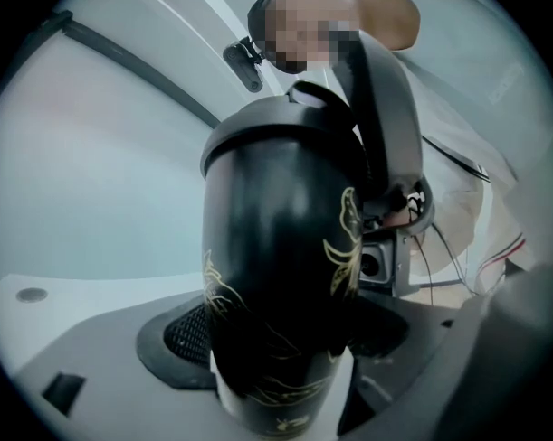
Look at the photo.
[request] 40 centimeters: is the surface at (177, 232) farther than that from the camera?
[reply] yes
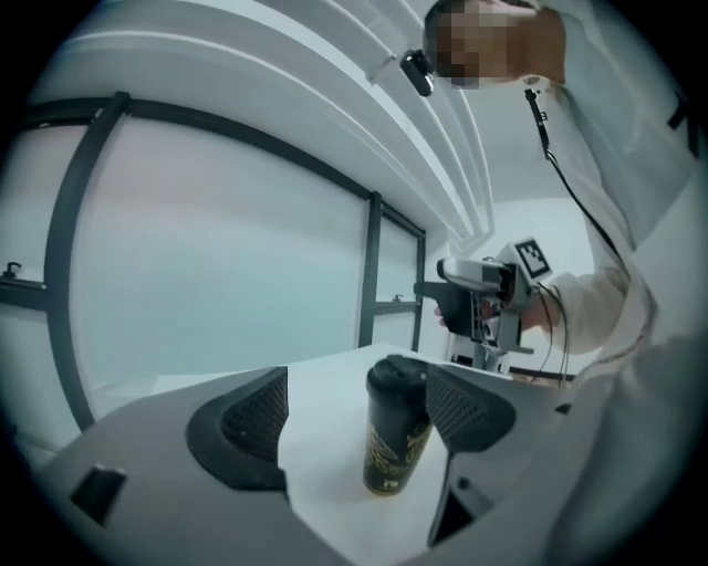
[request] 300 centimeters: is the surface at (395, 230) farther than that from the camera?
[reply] no
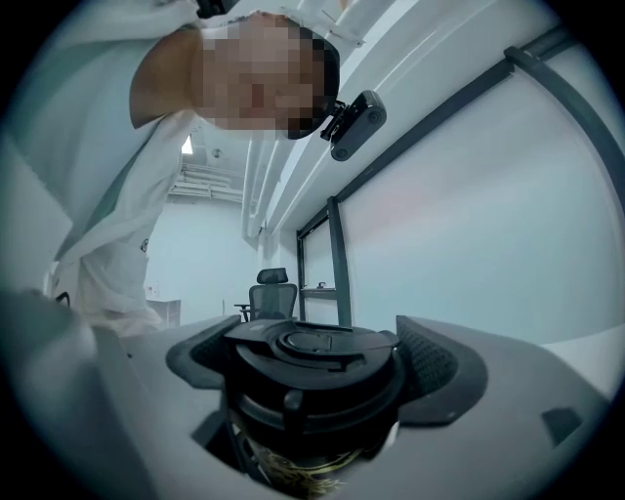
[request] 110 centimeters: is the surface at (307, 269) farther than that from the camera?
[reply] yes
